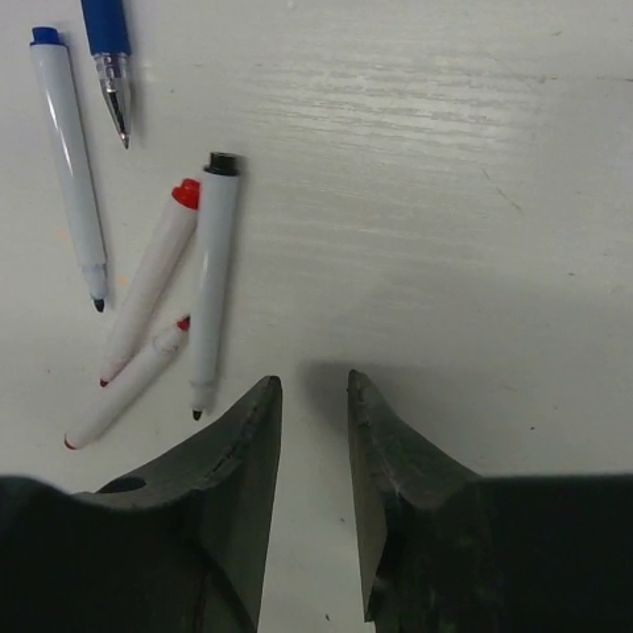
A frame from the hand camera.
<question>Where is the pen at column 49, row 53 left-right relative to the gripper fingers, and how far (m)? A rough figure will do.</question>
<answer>0.08 to the left</answer>
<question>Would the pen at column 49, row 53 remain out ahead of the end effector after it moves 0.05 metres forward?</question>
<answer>yep</answer>
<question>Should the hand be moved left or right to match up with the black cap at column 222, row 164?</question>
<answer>left</answer>
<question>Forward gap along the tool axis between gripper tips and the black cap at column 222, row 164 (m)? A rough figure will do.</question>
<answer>0.05</answer>
